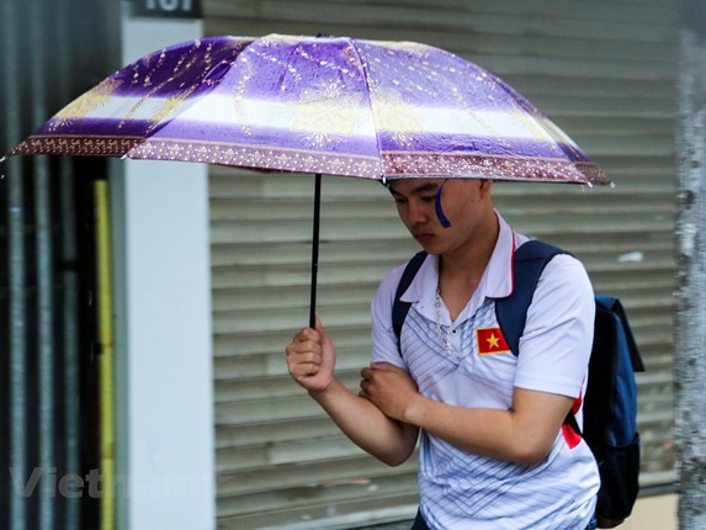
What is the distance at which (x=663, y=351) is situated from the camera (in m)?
13.3

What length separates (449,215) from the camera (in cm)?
542

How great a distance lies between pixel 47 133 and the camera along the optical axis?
5.66 m

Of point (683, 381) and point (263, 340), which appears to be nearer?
point (683, 381)

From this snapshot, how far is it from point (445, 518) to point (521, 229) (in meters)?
6.93

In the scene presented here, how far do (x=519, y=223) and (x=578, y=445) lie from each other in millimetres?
6916

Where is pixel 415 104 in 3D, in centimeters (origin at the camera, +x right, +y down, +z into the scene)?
(13, -33, 512)

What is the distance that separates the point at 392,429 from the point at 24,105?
4413mm

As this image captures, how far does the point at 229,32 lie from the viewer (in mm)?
10776

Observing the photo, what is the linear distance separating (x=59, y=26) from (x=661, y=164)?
4.44 metres

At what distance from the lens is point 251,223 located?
36.1 feet

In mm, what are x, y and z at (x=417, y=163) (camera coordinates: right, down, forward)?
(124, -196, 4804)

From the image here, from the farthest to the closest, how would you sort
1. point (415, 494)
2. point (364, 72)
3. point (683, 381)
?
point (415, 494) > point (364, 72) > point (683, 381)

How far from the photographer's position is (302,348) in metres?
5.65

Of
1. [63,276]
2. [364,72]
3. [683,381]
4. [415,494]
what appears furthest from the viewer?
[415,494]

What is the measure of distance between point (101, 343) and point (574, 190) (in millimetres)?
3478

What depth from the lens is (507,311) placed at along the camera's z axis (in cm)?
544

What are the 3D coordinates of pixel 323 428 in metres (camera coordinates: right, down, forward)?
(-0.14, 0.75, 11.37)

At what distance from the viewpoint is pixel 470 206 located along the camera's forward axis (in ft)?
18.0

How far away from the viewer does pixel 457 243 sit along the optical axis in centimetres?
552

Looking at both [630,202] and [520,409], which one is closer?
[520,409]

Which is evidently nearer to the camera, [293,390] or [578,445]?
[578,445]

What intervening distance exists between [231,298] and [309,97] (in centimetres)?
592
